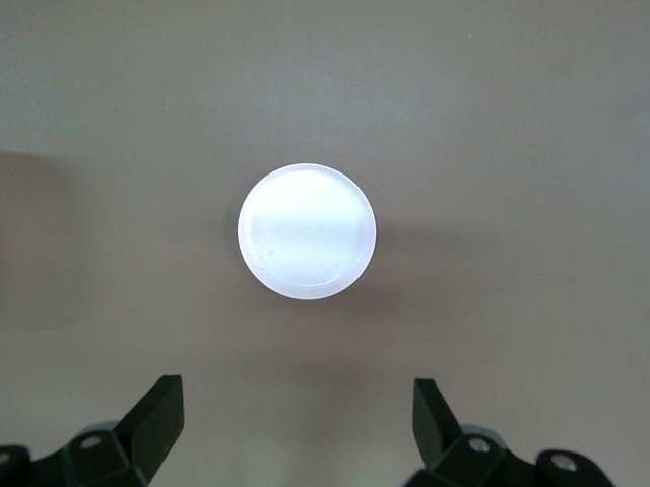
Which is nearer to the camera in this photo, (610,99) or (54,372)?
(610,99)

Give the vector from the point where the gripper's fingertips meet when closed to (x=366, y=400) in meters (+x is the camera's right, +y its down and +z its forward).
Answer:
(0.069, 0.176, 0.431)

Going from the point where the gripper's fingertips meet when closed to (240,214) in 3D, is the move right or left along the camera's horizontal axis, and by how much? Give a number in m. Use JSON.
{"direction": "left", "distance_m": 0.105}

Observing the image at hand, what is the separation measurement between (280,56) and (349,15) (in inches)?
3.90

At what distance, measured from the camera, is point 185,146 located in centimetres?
52.4

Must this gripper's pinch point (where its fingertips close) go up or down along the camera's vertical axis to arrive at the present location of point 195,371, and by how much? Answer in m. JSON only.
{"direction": "down", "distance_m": 0.133}

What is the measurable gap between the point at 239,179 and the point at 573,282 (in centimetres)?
48.7

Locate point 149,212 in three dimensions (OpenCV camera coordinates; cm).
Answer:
(-24.7, -4.5, 54.4)

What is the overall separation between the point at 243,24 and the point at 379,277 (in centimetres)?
37.5

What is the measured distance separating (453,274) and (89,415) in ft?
1.97

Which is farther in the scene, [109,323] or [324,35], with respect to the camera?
[109,323]

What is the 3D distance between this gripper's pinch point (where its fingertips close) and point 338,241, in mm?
381

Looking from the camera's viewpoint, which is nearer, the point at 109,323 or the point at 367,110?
the point at 367,110

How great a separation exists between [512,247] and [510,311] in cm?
9.6

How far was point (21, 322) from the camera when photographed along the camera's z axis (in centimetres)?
58.4

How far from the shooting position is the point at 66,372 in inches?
23.59

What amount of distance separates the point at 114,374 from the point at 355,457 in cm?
39.6

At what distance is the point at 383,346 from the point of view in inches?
22.69

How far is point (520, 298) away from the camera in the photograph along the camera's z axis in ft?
1.82

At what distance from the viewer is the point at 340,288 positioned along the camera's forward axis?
0.54 metres

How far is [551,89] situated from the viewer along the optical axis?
497 millimetres

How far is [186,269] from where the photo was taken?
560 millimetres

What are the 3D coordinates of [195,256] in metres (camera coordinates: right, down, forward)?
(-0.187, 0.016, 0.556)

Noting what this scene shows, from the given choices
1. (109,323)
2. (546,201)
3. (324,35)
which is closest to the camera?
(324,35)

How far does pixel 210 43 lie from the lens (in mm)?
496

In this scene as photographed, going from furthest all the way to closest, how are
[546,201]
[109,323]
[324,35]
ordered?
1. [109,323]
2. [546,201]
3. [324,35]

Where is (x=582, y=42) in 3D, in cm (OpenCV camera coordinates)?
(31.8, -25.3, 48.5)
